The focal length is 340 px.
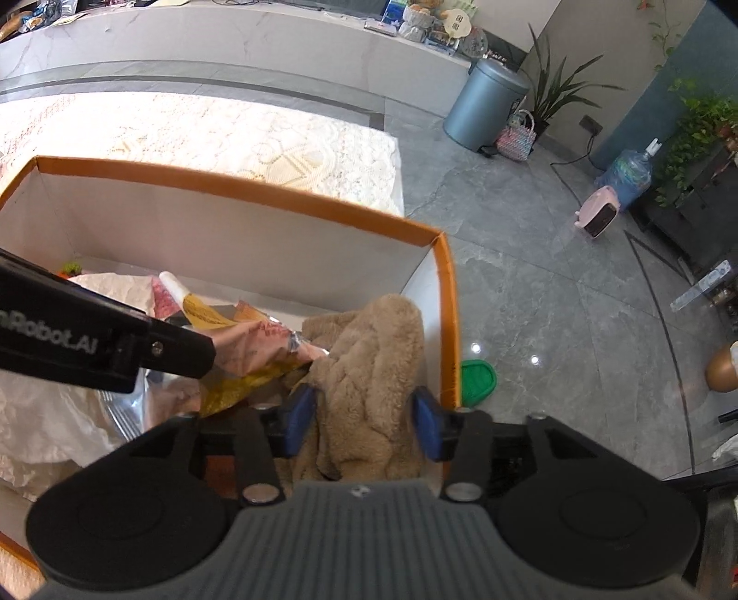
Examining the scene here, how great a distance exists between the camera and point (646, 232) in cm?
175.3

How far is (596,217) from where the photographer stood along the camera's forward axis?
1.232 metres

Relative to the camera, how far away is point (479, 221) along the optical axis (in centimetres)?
110.6

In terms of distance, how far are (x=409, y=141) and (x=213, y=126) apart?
3.402 ft

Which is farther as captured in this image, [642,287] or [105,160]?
[642,287]

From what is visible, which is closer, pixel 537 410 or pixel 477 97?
pixel 537 410

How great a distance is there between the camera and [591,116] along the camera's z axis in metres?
1.455

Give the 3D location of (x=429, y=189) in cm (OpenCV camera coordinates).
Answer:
(21.4, -40.7, 110.7)

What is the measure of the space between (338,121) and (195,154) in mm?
203

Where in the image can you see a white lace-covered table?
(207, 134)

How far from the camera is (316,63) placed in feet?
4.033

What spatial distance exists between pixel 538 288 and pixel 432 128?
0.837 meters

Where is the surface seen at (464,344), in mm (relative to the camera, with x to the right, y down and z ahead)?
(248, 85, 845)

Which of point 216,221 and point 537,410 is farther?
point 537,410

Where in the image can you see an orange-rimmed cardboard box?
(240, 191)

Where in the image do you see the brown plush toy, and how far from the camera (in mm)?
(373, 364), 131 mm

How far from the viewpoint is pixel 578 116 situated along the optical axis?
1.483 m

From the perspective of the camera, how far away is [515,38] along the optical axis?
3.883ft

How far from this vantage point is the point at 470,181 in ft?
4.001

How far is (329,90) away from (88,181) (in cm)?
141.9
